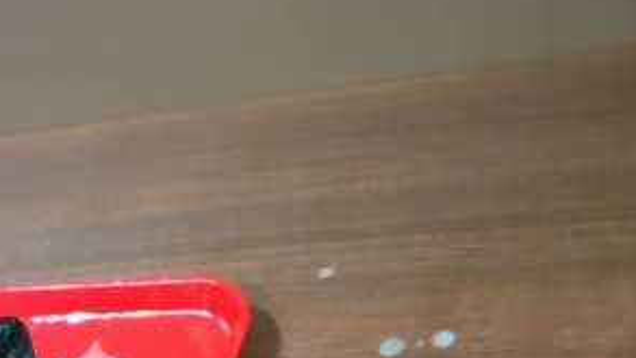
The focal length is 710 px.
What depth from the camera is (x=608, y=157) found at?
17.47 inches

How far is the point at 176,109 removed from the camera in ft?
2.239

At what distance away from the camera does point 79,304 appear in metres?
0.438

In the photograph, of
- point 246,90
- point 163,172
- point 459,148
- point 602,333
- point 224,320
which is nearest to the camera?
point 602,333

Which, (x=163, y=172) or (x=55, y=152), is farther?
(x=55, y=152)

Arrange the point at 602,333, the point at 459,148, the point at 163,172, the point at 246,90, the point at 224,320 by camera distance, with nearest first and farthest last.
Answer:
the point at 602,333 → the point at 224,320 → the point at 459,148 → the point at 163,172 → the point at 246,90

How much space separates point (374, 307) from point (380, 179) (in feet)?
0.414

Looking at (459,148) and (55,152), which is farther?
(55,152)

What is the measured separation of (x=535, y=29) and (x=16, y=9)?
46.9 centimetres

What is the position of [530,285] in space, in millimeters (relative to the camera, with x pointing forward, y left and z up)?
(367, -111, -55)

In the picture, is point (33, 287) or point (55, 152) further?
point (55, 152)

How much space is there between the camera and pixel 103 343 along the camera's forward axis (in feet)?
1.341

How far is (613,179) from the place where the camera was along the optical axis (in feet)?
1.386

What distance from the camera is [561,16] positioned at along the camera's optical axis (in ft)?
1.874

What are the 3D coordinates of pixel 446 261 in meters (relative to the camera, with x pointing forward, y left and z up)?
(0.399, -0.072, -0.046)

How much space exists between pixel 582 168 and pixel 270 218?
20.7 centimetres

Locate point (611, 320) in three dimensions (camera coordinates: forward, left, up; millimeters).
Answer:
(334, -139, -67)

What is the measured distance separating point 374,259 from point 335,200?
7.6cm

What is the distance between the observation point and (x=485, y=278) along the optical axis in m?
0.379

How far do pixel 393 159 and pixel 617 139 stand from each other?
15.4 cm

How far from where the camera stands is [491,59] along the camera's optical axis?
603mm

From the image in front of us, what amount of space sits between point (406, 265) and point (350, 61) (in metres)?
0.270

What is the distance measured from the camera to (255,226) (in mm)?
477
